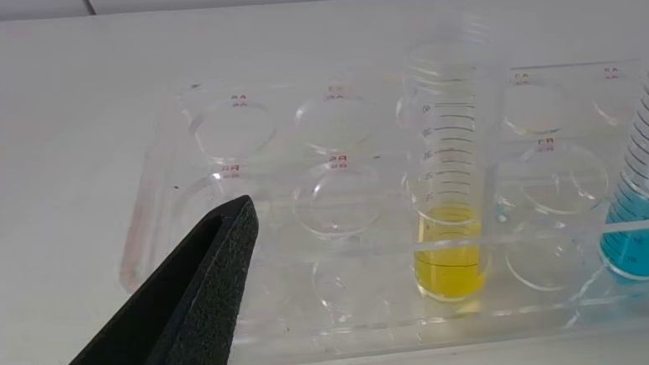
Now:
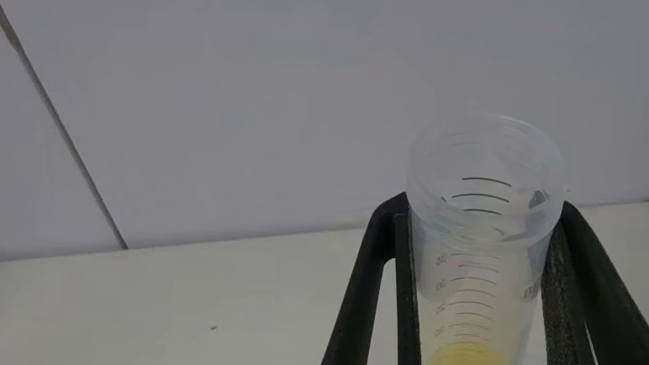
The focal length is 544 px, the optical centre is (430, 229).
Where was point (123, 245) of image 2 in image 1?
[91, 11]
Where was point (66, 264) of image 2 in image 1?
[32, 29]
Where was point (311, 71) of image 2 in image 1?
out of view
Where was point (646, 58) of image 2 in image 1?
out of view
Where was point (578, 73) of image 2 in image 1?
out of view
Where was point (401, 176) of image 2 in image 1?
out of view
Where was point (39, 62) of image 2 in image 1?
out of view
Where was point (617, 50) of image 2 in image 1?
out of view
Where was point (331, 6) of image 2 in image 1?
out of view
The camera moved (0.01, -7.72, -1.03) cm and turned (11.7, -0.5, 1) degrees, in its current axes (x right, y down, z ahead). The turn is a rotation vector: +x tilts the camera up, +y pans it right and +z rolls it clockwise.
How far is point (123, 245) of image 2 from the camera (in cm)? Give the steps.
In image 1: (91, 11)
Lens distortion: small
With the camera's turn undone = (91, 11) rotated by (-11.7, 0.5, -1) degrees = (114, 138)
Shift in y = 138 − 245 = -107 px
Pixels from centre = 138 − 229 = -91 px
Depth = (focal length × move down − pixels from centre × move ahead) ÷ shift = (544 × (-7.72) − (-91) × (-1.03)) ÷ (-107) = (-4199.68 − 93.73) ÷ (-107) = -4293.41 ÷ (-107) = 40.1 cm
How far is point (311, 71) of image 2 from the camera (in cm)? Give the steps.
In image 1: out of view, so can't triangulate
Depth by eye ≈ 32.2 cm
